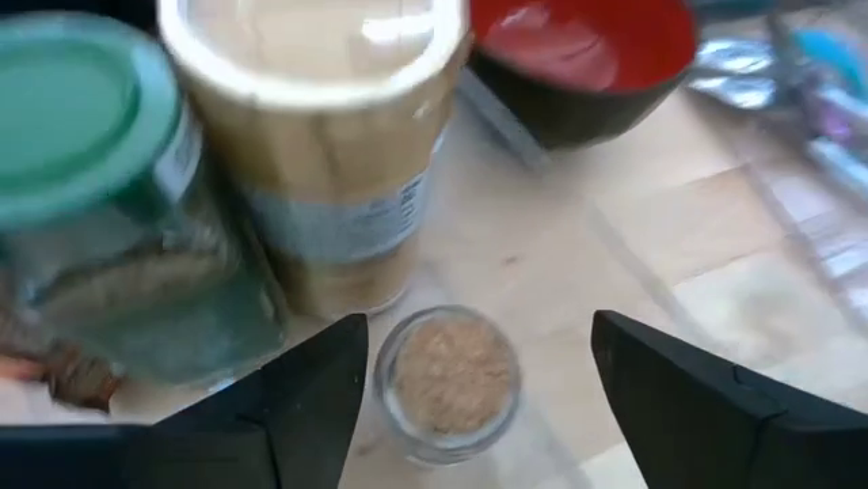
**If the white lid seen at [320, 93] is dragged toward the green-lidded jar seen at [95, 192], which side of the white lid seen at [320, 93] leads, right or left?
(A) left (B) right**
A

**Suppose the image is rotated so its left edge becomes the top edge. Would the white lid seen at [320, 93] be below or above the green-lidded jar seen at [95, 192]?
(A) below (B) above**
A

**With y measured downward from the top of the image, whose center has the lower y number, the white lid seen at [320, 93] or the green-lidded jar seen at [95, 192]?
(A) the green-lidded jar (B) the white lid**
B

